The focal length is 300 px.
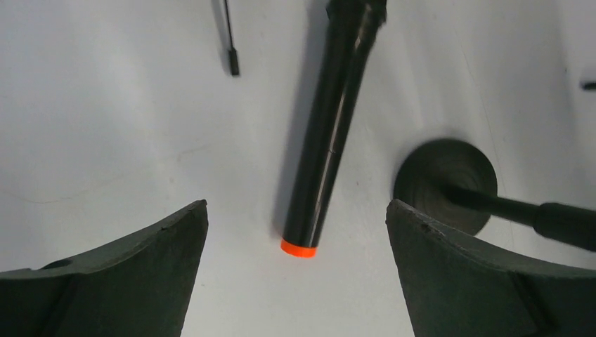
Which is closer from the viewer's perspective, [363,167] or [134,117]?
[134,117]

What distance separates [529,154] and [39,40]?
0.466 metres

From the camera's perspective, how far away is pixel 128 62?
24.2 centimetres

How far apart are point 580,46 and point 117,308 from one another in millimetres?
460

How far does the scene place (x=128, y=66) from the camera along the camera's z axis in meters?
0.242

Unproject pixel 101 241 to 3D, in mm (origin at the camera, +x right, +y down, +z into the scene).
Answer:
(-167, 61, 252)

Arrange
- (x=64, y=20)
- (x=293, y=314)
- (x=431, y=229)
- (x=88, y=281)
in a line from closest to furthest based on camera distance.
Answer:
(x=88, y=281)
(x=431, y=229)
(x=64, y=20)
(x=293, y=314)

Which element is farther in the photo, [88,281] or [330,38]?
[330,38]

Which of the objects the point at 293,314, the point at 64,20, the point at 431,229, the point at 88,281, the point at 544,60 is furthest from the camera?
the point at 544,60

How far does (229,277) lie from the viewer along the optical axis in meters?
0.276

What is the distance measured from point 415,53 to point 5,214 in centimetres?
37.7

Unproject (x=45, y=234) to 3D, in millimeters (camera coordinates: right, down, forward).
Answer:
(-207, 53, 243)

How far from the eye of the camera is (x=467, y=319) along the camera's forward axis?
0.257 ft

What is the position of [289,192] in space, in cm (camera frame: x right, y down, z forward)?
(-1.0, 2.2, 27.8)

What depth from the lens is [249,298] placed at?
0.923 ft

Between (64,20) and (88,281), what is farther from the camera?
(64,20)

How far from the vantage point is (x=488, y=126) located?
31.3 centimetres

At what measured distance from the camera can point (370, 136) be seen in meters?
0.289

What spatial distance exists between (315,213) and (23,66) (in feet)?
0.832

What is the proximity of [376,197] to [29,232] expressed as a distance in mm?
298

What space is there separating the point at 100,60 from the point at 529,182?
1.422 ft

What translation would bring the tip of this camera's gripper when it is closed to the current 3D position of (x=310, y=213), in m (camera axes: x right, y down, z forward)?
(0.010, 0.018, 0.104)

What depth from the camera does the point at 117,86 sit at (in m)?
0.242

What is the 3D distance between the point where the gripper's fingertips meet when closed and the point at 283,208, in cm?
13.1

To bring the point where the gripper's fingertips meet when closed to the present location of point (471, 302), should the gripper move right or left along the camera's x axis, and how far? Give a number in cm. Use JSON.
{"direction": "right", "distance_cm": 4.5}

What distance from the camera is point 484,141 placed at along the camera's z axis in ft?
1.028

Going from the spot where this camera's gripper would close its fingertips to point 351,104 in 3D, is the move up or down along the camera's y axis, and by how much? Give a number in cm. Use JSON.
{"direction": "up", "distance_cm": 7.2}
